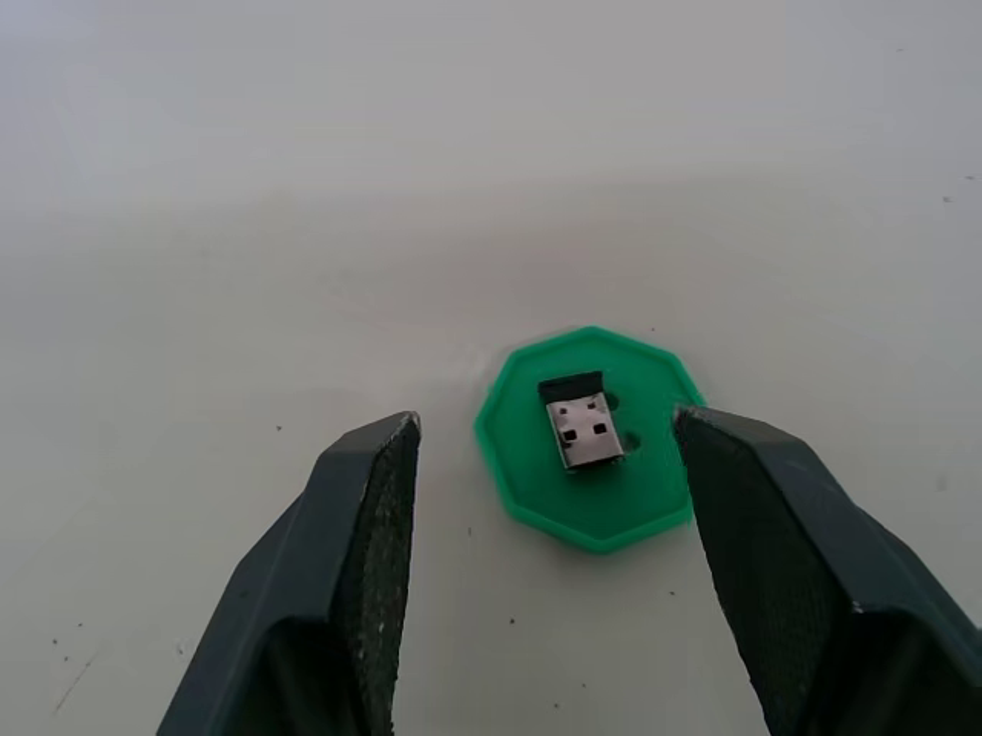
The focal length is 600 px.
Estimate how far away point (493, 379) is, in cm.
14.0
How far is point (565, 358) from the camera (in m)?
0.140
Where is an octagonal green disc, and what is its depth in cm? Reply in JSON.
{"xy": [605, 506], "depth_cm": 11.9}
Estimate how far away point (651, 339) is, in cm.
14.4
